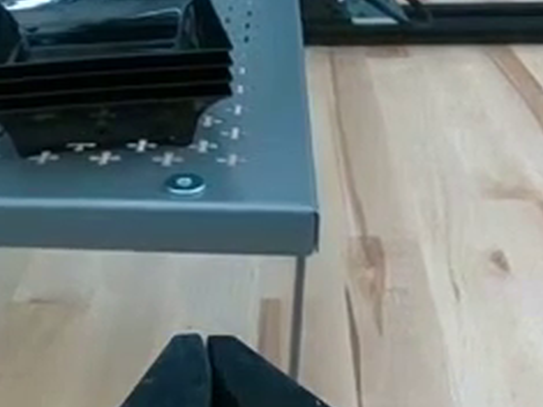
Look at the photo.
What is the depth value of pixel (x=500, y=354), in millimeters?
370 millimeters, roughly.
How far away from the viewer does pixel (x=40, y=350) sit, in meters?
About 0.357 meters from the camera.
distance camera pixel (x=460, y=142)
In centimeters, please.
It's about 57.0 centimeters away.
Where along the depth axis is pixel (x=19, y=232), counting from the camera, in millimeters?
The camera is 171 millimeters from pixel (x=19, y=232).
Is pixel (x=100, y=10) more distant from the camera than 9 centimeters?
yes
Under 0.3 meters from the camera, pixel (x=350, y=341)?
no
